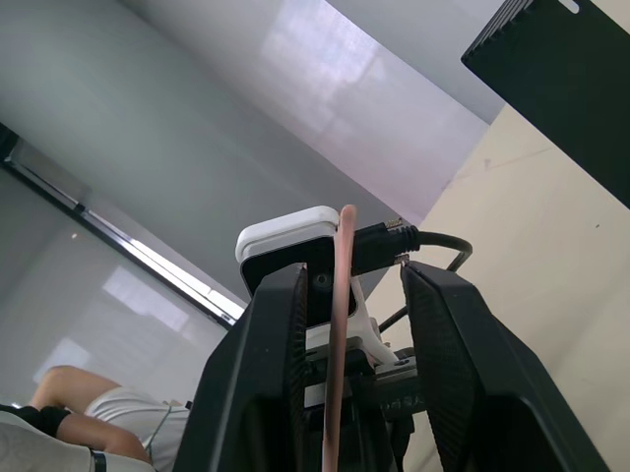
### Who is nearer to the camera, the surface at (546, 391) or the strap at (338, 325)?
the surface at (546, 391)

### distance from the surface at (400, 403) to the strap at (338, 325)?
4.5 centimetres

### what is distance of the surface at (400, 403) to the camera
14.0 centimetres

